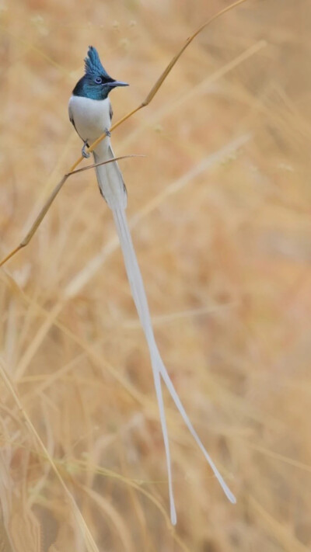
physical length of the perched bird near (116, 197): 46.0 centimeters
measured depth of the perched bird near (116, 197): 100.0 centimeters
